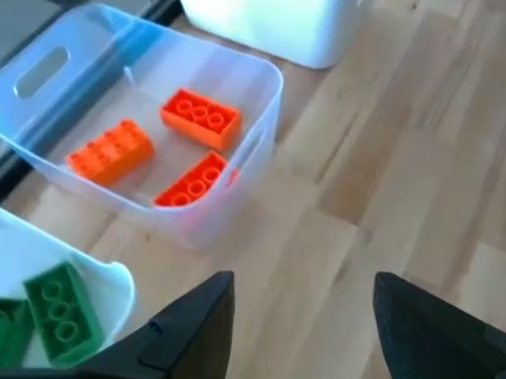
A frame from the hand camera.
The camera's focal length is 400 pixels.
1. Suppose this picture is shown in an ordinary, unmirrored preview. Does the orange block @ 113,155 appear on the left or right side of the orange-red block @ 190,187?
left
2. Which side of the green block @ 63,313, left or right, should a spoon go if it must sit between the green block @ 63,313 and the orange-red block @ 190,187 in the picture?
right
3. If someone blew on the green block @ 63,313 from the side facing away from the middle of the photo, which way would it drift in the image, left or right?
right
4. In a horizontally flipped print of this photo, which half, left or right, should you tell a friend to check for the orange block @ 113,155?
right
